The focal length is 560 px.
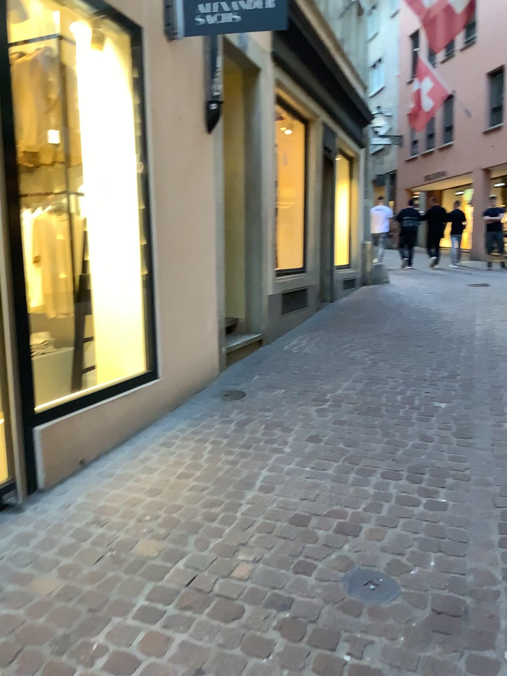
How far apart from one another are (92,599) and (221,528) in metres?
0.62

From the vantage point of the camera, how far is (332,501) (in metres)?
2.56

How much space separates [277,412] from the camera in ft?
12.7

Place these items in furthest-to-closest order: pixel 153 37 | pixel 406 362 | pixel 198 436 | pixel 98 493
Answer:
pixel 406 362 > pixel 153 37 > pixel 198 436 > pixel 98 493

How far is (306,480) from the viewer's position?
278 centimetres

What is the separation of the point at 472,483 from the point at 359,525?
71cm

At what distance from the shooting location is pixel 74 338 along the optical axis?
3.84 m

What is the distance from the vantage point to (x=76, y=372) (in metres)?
3.88

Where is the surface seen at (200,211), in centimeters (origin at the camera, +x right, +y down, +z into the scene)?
(-40, -92, 434)

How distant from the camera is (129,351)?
12.3 feet

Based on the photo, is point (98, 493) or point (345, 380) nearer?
point (98, 493)

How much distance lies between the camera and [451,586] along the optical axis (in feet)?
6.41

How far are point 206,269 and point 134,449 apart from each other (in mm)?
1778

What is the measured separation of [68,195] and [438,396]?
10.4ft

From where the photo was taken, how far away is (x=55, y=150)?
4215mm

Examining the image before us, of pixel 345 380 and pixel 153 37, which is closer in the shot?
pixel 153 37

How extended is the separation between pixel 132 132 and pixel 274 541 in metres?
2.59

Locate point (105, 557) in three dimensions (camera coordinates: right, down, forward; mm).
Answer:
(-560, 865, 2148)

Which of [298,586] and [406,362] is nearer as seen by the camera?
[298,586]

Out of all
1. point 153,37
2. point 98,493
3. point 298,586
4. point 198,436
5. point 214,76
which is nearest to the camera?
point 298,586

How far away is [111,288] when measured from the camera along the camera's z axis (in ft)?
12.3

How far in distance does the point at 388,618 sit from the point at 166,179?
10.2ft

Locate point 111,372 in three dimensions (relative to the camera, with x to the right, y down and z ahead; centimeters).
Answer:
(-96, 28, 382)
